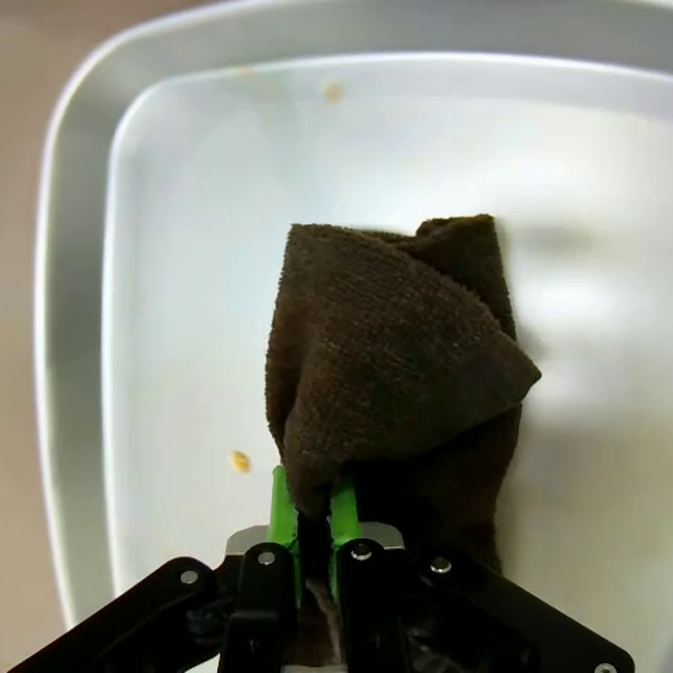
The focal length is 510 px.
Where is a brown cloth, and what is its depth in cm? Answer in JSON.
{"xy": [401, 377], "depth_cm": 11.5}
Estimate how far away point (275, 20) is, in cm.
14.7
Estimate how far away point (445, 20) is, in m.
0.130
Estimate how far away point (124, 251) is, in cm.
20.2
